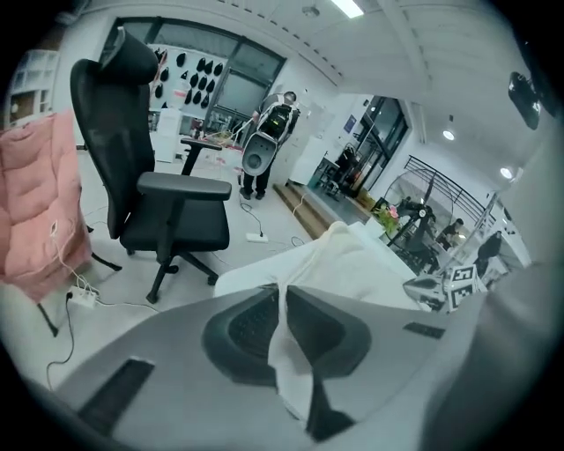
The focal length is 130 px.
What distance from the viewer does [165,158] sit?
5.254 ft

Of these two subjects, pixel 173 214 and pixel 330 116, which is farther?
pixel 330 116

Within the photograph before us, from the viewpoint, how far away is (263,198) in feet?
6.960

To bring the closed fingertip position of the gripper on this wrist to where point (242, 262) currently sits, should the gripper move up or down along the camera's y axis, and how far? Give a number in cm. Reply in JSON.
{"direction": "down", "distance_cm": 28.3}

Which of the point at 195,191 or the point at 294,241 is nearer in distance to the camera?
the point at 195,191

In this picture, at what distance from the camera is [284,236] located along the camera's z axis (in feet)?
5.185

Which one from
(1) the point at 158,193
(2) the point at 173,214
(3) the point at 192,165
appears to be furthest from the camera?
(3) the point at 192,165

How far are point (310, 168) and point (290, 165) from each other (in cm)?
50.0

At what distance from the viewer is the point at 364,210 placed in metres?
4.342

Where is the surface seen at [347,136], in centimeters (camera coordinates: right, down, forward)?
(178.5, -232.3, 299.9)

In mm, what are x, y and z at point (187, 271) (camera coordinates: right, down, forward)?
(-649, 344, 776)

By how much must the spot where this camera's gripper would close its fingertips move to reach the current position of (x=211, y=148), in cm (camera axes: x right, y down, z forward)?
(-42.9, -49.6, 57.4)

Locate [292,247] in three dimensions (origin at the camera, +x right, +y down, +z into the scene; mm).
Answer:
(121, 291, 1472)

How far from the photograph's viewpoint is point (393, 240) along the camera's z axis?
44.20 inches

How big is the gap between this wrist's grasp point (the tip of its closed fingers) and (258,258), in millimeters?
1110

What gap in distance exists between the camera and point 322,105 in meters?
2.121

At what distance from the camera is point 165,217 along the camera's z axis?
0.974 feet

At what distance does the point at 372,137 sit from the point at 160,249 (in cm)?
573.6

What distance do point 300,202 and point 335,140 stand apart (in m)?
2.086

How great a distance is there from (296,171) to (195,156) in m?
2.292

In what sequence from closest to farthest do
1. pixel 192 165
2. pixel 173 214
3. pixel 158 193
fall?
pixel 158 193, pixel 173 214, pixel 192 165

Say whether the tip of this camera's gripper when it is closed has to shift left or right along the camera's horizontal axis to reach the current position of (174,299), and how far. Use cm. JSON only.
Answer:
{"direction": "left", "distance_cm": 65.6}

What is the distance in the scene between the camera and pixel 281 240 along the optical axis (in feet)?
4.902

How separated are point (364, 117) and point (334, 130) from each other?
1.589 metres

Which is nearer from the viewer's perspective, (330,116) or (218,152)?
(218,152)

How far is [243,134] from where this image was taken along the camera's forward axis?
241.2cm

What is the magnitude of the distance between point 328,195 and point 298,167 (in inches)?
44.08
